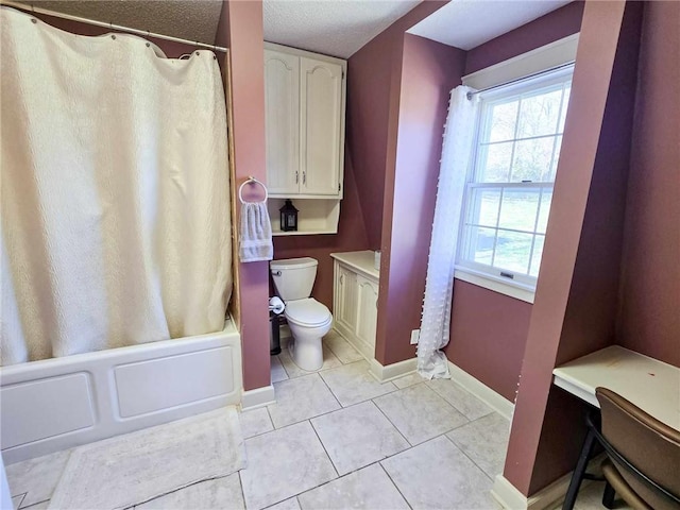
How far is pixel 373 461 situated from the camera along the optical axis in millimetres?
1566

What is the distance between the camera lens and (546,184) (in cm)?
162

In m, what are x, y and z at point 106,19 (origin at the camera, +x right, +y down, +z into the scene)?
(-1.44, -1.45, 1.90)

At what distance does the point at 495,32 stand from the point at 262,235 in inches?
69.2

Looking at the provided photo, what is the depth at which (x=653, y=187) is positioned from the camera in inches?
45.6

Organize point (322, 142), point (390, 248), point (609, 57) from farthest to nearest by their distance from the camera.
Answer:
1. point (322, 142)
2. point (390, 248)
3. point (609, 57)

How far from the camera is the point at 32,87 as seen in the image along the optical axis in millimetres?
1390

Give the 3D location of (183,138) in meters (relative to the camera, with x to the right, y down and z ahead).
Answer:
(-0.86, -0.64, 1.69)

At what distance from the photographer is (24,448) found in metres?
1.51

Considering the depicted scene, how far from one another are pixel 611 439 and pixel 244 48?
7.29ft

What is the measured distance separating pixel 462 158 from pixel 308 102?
1241 mm

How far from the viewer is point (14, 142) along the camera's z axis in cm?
141

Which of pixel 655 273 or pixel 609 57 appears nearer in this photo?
pixel 609 57

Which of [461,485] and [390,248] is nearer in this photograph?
[461,485]

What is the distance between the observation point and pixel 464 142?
1899mm

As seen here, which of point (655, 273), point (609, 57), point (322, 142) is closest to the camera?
point (609, 57)

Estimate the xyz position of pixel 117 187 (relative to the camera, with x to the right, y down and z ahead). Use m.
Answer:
(-1.16, -0.35, 1.60)

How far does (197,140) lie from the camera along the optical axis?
1.70 m

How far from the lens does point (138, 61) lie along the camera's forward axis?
1539mm

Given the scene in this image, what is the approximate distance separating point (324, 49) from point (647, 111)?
1.94 meters

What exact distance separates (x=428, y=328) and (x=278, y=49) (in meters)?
2.25

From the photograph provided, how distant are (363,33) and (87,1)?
1588mm

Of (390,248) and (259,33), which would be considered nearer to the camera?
(259,33)
